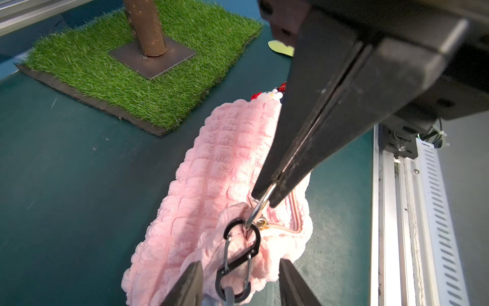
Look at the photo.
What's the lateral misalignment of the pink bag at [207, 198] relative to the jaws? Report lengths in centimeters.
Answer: Left by 3.3 cm
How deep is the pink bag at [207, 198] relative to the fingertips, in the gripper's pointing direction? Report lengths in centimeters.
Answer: Around 7.3 cm
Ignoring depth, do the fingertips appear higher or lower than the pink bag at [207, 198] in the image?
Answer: Lower
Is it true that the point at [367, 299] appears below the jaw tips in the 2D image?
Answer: Yes
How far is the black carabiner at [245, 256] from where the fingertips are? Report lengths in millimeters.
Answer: Around 5 mm
